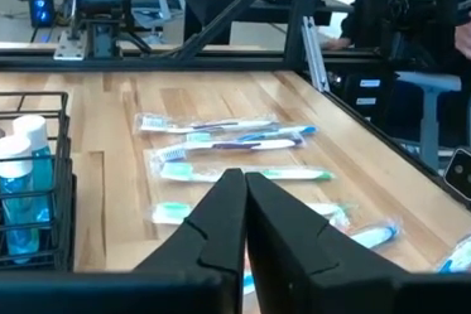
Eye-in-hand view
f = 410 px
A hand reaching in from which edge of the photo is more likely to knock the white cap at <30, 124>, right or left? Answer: left
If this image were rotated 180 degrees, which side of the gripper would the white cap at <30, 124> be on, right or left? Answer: right
